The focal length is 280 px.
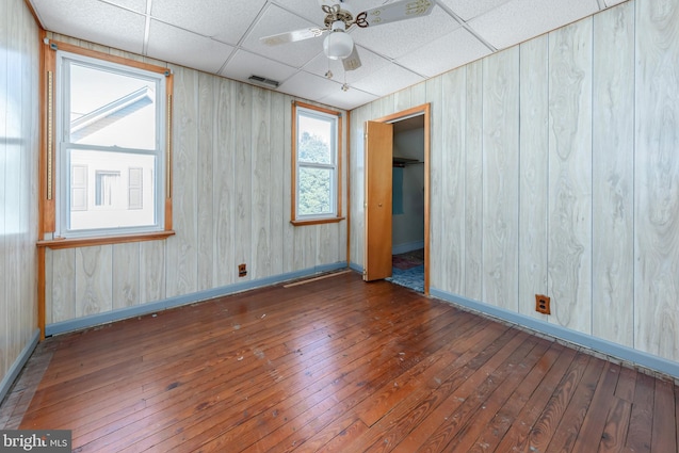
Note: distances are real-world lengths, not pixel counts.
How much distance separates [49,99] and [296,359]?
290 centimetres

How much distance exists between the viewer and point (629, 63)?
6.54 feet

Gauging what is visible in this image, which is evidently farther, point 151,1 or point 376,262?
point 376,262

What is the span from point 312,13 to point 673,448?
3.29 m

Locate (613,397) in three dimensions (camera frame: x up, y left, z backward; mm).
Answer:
(-1012, -1626, -1673)

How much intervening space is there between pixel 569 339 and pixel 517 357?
597 millimetres

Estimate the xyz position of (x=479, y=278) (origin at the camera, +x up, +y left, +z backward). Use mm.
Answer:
(-542, -1449, -2922)

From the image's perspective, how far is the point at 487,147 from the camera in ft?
9.21

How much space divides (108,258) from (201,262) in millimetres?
833

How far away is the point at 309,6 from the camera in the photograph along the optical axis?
205 cm

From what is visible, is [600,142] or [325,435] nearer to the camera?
[325,435]

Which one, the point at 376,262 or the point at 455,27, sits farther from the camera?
the point at 376,262

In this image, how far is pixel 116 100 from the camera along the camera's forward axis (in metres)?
2.68

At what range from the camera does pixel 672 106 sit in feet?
6.06

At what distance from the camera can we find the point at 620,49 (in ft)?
6.63

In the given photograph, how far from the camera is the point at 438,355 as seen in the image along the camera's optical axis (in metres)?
2.11

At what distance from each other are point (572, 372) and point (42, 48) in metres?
4.69

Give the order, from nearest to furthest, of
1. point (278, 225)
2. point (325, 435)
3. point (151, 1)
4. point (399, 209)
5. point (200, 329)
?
point (325, 435)
point (151, 1)
point (200, 329)
point (278, 225)
point (399, 209)

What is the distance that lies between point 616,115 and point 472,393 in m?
2.22

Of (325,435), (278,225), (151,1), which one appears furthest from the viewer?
(278,225)

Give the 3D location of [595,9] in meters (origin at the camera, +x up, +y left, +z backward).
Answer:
(1.58, -1.86, -2.05)

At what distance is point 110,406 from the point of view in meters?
1.59

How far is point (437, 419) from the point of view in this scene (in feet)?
4.92
